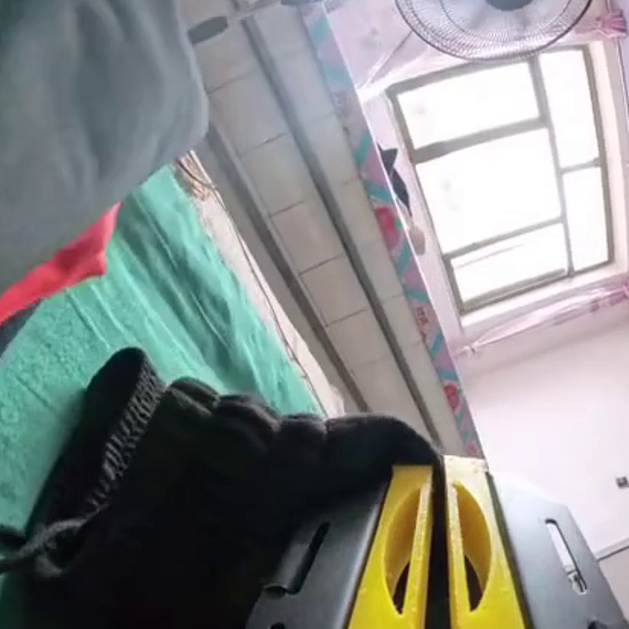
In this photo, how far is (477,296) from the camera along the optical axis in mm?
4357

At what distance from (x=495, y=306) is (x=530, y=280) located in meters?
0.50

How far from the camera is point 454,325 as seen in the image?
4.18m

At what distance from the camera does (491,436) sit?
3.64 metres

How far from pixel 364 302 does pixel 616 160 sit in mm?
3512

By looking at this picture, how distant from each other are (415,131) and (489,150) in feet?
2.28

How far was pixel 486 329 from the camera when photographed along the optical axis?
13.824ft

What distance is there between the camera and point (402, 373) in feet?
6.23

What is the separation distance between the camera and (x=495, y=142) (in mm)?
3672

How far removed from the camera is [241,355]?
65.4 centimetres

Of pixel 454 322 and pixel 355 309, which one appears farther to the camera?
pixel 454 322

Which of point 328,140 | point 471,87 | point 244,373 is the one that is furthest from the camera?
point 471,87

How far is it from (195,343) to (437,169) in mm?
3703

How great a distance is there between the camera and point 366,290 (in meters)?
1.74

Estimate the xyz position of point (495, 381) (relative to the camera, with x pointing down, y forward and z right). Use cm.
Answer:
(64.1, 419.6, 187.6)

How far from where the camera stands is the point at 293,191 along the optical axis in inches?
62.31

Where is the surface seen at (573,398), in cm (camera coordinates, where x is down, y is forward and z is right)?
(69.3, 358.8, 247.4)

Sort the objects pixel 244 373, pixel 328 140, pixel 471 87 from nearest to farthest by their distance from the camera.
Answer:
pixel 244 373 → pixel 328 140 → pixel 471 87

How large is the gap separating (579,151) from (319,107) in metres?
3.37

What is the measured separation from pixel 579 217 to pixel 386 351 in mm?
3336

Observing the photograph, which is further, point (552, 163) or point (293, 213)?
point (552, 163)

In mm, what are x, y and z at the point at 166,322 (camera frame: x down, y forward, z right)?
(1, 534, -180)
